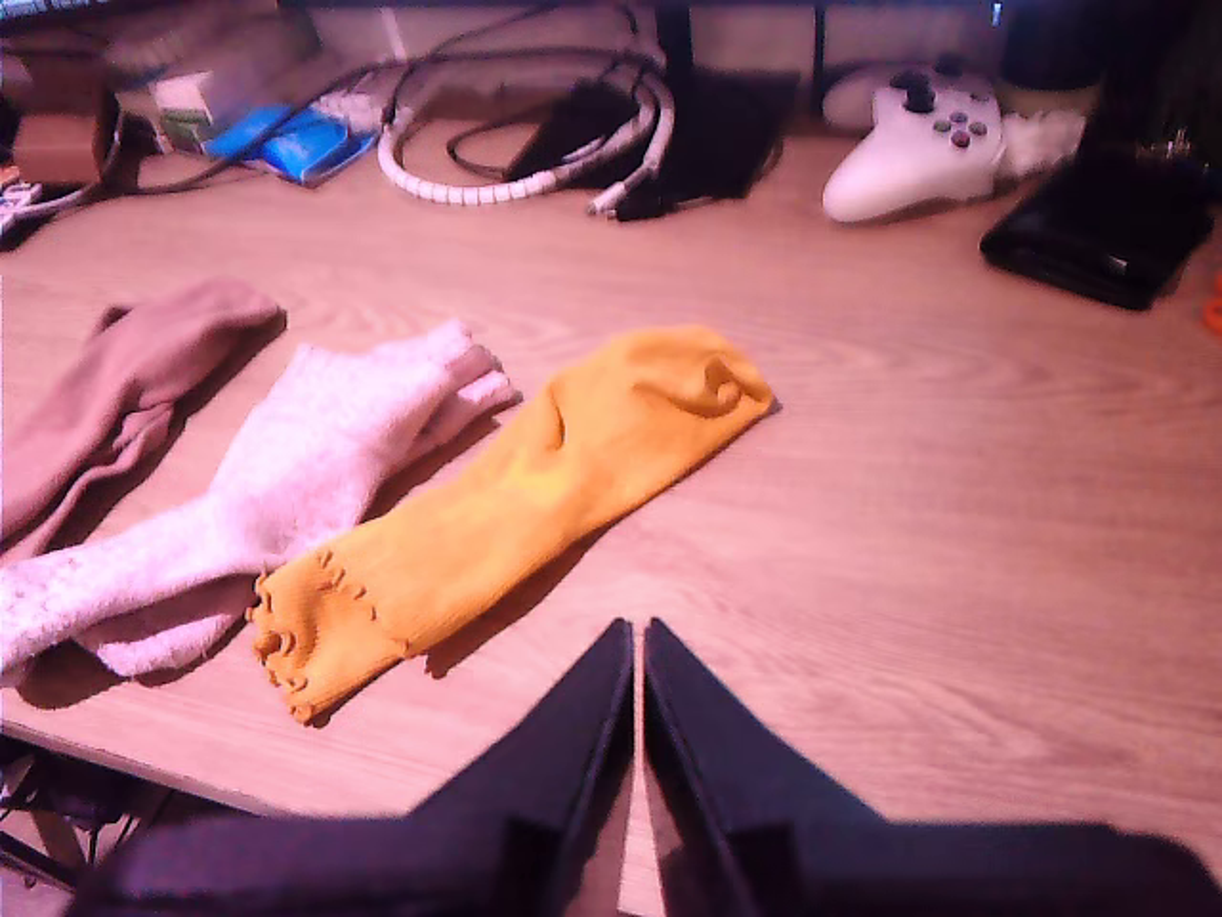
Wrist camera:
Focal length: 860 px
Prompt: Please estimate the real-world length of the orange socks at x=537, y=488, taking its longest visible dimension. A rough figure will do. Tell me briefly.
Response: Somewhere around 25 cm.

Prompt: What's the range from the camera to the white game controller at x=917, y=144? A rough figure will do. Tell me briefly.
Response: It's roughly 51 cm from the lens.

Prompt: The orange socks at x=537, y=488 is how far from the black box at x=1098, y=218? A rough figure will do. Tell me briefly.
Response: Around 33 cm, point to point.

